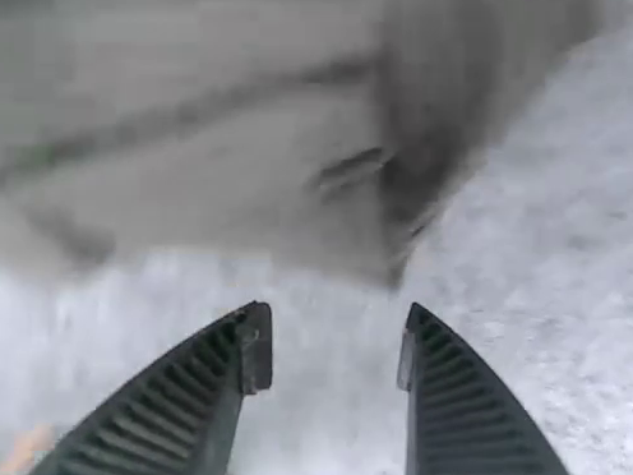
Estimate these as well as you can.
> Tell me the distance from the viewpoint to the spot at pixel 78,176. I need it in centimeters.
16.6 cm.
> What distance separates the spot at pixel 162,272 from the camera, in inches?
7.1 in.
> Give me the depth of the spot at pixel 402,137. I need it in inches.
6.1 in.
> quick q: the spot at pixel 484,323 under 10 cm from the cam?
No.
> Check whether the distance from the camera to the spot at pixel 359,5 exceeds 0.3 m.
No.
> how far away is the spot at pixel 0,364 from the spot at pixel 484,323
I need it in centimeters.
16.9 cm.
